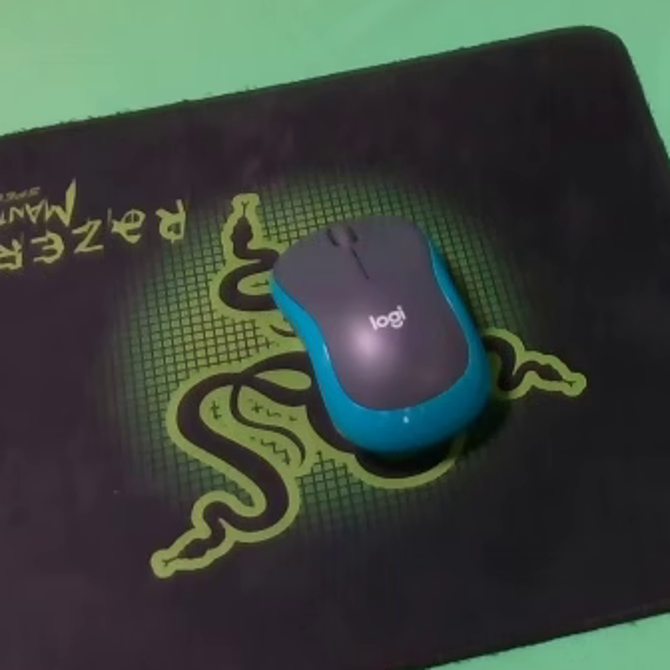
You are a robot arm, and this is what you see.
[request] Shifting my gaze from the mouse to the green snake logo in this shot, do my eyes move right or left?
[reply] left
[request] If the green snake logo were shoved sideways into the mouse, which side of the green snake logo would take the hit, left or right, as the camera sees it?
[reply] right
